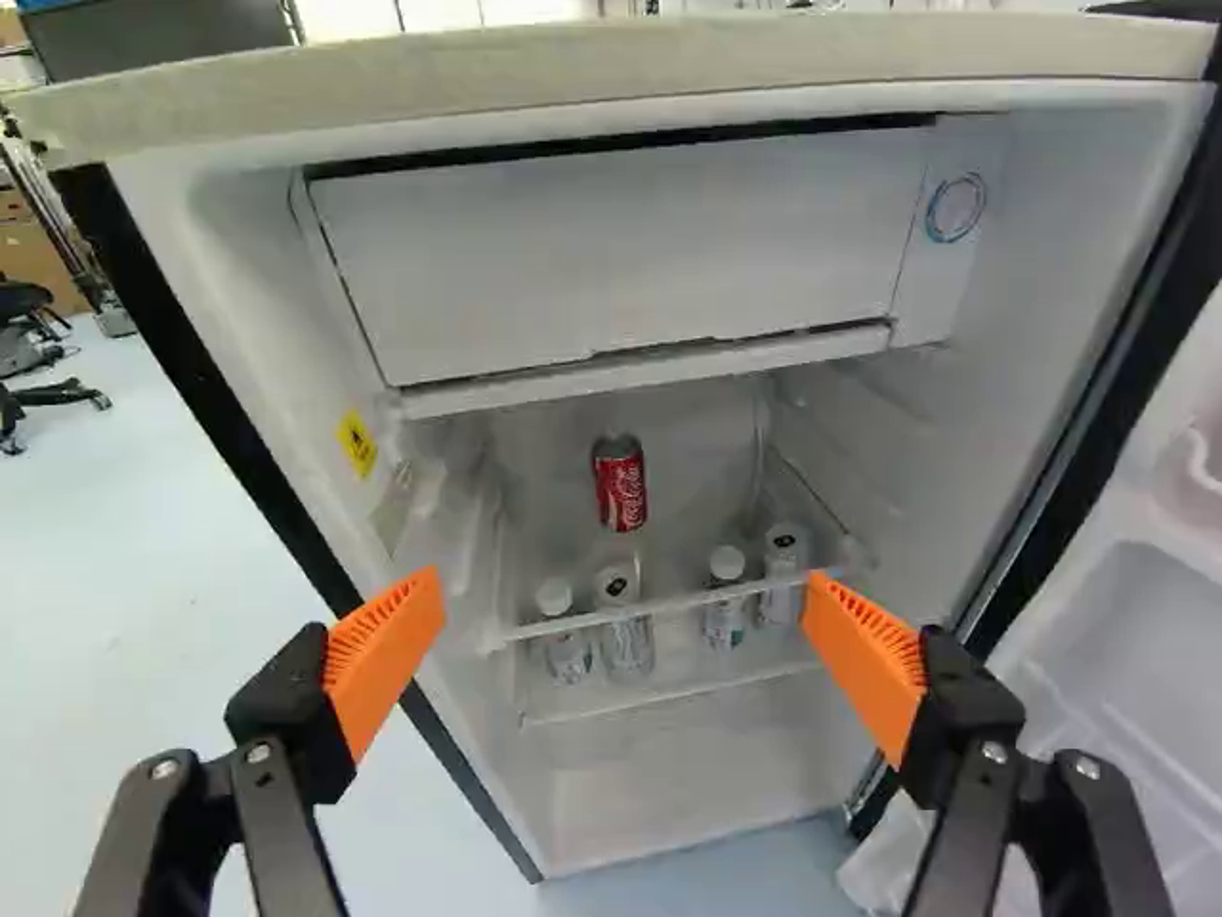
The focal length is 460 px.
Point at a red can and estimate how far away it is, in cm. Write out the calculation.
Position in the image: (621, 484)
Opposite edges: (615, 437), (625, 532)
Apparent size = √((625 − 615)² + (532 − 437)²) = 96 px
Physical size ≈ 11.3 cm
Distance from the camera = focal length × physical size ÷ apparent size = 460 × 11.3 ÷ 96 = 54.1 cm
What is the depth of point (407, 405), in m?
0.289
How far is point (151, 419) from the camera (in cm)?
193.3
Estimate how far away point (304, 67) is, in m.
0.134
